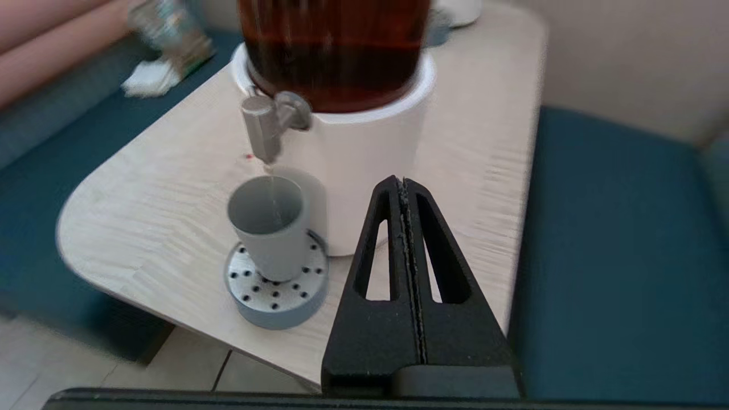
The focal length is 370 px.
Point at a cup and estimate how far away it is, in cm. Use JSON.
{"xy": [266, 203], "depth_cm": 39.3}
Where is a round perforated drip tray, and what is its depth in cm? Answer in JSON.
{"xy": [277, 303], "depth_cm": 40.2}
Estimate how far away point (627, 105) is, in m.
1.189
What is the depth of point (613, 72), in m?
1.136
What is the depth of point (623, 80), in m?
1.144
